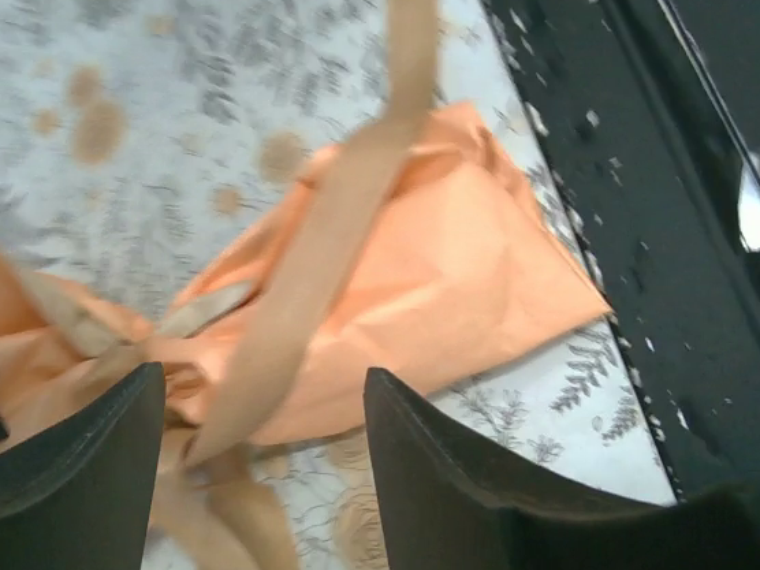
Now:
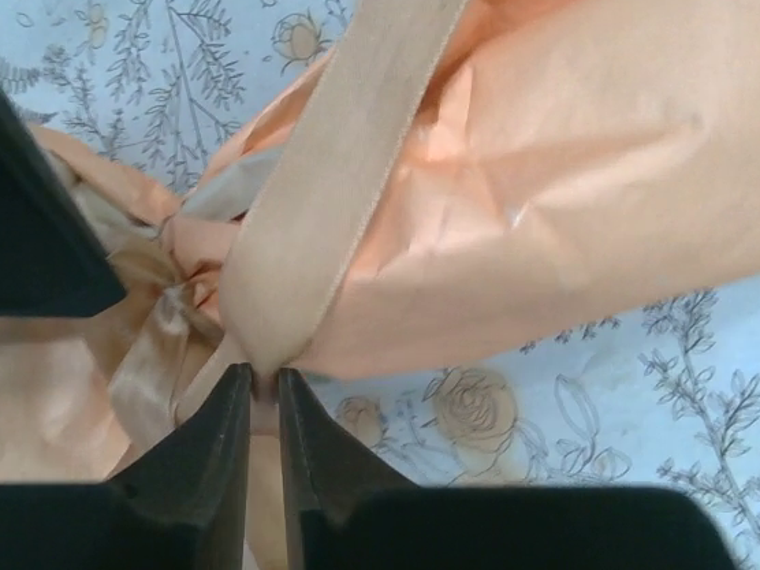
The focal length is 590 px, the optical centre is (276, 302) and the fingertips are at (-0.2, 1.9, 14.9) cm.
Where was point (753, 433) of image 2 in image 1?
[521, 432]
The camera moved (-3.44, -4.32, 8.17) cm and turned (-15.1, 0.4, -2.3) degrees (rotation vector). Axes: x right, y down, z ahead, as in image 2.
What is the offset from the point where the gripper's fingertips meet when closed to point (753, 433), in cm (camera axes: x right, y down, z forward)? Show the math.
In image 1: (521, 432)
Lens distortion: small
Without the rotation = (521, 432) rotated by (15.1, -0.4, 2.3) degrees = (508, 284)
Disparity in x = 508 − 753 = -245 px
Pixels from centre = 508 − 276 = 232 px
Depth = (focal length × move right − pixels from centre × move ahead) ÷ disparity = (590 × (-3.44) − 232 × 8.17) ÷ (-245) = (-2029.6 − 1895.44) ÷ (-245) = -3925.04 ÷ (-245) = 16.0 cm
Right of the camera ≈ 13.2 cm
Down from the camera ≈ 3.6 cm
Offset = (right, down, depth) − fingertips = (13.2, 3.6, 16.0) − (-0.2, 1.9, 14.9) = (13.4, 1.7, 1.1) cm
Is that point where the fingertips would close? no
